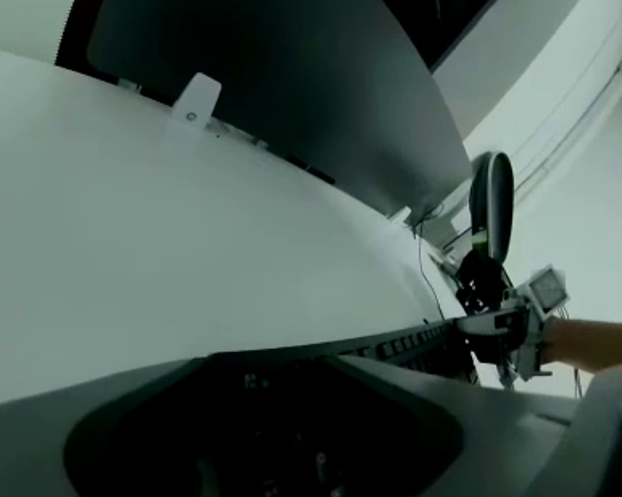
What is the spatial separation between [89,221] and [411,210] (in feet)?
2.27

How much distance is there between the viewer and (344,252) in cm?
30.1

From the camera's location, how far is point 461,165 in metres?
0.57

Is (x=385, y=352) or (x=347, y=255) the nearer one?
(x=385, y=352)

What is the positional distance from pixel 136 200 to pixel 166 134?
0.365 ft

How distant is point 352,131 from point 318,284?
270 millimetres

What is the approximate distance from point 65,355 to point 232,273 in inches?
4.16

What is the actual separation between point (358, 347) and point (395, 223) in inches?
22.60

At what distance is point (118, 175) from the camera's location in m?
0.13

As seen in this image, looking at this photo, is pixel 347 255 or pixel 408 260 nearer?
pixel 347 255

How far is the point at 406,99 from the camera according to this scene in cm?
34.9

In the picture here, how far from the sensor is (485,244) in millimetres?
776

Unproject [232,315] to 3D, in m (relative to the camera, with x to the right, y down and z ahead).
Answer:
(-0.045, 0.040, 0.134)

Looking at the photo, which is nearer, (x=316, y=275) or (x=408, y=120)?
(x=316, y=275)

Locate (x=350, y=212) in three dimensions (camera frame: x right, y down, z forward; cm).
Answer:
(7.2, -6.5, 43.8)

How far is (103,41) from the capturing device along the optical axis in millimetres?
135

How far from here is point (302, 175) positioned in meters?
0.39

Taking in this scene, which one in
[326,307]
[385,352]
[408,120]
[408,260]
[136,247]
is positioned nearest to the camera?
[136,247]

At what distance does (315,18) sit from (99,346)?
0.34 metres

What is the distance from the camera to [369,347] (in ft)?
0.46

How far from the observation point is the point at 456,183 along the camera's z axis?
24.85 inches

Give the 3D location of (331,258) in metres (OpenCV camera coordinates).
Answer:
(0.022, 0.011, 0.267)

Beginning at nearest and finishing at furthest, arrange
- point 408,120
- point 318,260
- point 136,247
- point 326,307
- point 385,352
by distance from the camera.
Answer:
point 136,247 < point 385,352 < point 326,307 < point 318,260 < point 408,120
